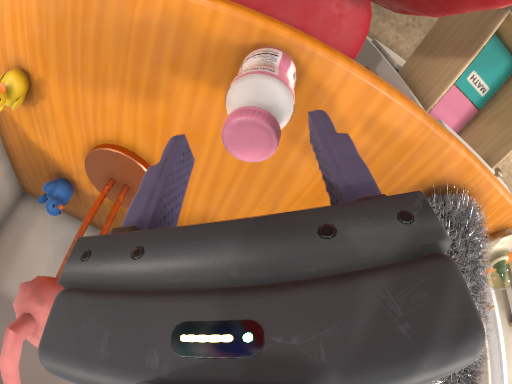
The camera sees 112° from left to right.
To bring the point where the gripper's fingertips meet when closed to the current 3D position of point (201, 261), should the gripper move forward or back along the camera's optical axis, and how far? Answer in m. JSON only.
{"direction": "back", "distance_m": 0.089}

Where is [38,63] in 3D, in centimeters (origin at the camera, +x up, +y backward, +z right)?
(16.0, -21.9, -27.0)

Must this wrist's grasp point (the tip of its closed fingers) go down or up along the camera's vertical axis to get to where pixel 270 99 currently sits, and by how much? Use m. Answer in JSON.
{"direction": "up", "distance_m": 0.022}

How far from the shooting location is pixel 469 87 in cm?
49.7

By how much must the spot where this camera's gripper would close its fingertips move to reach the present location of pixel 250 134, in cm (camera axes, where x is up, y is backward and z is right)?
(-0.1, 1.0, 0.2)

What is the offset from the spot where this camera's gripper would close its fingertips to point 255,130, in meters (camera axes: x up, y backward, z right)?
(0.000, 0.013, 0.004)

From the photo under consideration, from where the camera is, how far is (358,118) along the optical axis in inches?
9.31

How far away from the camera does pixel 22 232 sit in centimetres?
40.9

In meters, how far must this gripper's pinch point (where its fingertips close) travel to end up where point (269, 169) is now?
0.16

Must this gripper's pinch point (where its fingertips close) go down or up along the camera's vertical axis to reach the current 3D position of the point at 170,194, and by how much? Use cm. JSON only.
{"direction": "down", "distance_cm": 3.3}

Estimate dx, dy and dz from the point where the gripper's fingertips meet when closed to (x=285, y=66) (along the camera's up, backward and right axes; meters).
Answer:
(0.062, -0.031, 0.027)

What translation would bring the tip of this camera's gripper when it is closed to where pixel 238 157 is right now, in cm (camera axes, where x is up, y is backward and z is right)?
(-1.2, -0.3, -0.6)

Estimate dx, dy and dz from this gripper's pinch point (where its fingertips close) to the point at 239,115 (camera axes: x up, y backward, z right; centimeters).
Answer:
(0.8, 1.6, -0.4)

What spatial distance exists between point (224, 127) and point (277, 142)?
3.0 centimetres

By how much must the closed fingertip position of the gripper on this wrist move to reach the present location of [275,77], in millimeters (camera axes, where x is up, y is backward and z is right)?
(39, -4, 17)

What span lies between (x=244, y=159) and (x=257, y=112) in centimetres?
3.1

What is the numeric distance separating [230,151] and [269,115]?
0.03m

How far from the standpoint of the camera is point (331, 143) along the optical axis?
109 millimetres

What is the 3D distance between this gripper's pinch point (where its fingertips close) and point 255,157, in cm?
1.3

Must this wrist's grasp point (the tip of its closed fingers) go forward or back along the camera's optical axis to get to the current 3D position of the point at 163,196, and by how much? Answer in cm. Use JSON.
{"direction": "back", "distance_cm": 4.0}
